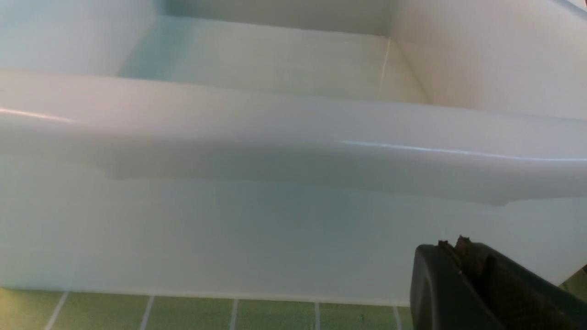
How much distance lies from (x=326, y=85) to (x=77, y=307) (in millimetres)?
331

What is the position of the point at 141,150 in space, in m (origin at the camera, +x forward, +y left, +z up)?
(0.136, 0.050, 0.006)

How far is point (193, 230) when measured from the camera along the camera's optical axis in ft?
0.58

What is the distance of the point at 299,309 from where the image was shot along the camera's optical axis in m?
0.24

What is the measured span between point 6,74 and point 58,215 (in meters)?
0.06

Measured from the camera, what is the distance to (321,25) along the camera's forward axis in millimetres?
568

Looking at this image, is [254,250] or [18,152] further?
[254,250]

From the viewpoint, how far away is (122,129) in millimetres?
130

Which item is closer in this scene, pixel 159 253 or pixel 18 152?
pixel 18 152

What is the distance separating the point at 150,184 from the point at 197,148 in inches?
1.14

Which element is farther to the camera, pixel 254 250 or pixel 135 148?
pixel 254 250

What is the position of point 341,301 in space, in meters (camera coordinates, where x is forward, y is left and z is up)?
(0.237, -0.026, -0.075)

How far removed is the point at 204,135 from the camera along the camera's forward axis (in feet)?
0.43

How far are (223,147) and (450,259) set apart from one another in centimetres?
7.5

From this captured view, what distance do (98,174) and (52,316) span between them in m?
0.12

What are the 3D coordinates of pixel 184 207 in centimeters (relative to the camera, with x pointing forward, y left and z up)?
(16.3, 4.4, -1.5)

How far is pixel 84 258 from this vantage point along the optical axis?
0.20 metres

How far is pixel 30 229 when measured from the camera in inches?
7.02

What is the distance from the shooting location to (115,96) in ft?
0.44

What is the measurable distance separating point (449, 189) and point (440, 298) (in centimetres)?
6.8

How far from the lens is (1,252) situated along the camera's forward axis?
19.5 centimetres
